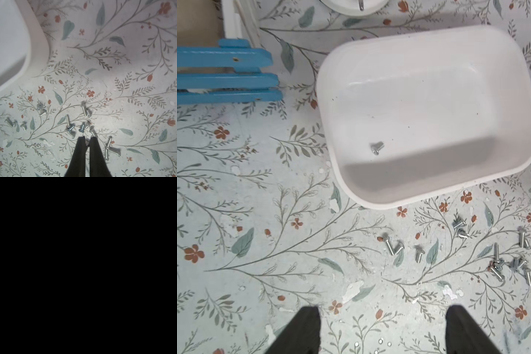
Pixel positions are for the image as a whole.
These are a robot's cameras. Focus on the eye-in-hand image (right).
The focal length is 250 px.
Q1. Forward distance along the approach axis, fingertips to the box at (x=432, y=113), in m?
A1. 0.264 meters

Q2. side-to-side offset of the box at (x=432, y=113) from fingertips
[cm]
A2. 5.8 centimeters to the right

